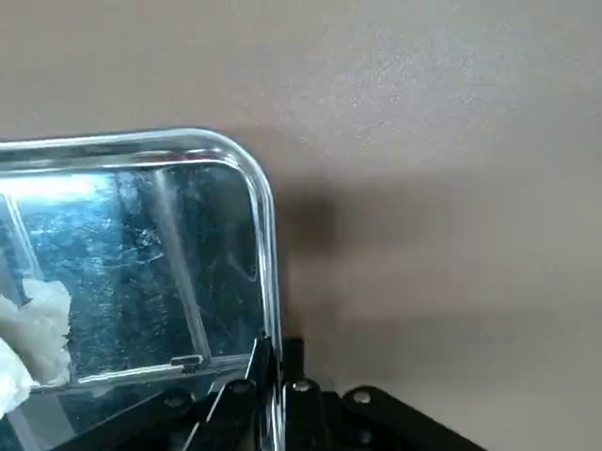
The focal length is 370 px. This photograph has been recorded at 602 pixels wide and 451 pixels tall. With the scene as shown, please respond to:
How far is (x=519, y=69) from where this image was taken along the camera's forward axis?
12.5 centimetres

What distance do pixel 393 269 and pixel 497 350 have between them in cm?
5.4

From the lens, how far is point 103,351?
0.530 feet

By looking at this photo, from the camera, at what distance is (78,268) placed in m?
0.15

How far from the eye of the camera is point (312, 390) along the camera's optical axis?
106mm

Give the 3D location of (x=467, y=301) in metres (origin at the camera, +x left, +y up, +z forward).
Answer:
(-0.065, -0.029, 0.143)

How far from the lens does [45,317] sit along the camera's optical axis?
0.16m

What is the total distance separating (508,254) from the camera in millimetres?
137

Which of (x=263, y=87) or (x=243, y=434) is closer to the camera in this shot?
(x=243, y=434)

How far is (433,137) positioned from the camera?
13.3 centimetres

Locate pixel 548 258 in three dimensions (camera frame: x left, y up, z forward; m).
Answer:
(-0.093, -0.012, 0.136)

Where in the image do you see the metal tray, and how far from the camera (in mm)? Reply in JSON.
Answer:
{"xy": [221, 253], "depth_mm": 150}

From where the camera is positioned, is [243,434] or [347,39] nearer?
[243,434]

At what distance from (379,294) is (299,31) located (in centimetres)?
10.4

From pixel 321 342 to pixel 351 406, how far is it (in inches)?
2.10

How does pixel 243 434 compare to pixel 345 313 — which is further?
pixel 345 313

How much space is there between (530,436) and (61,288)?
0.682 ft

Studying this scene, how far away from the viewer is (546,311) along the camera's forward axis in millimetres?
140
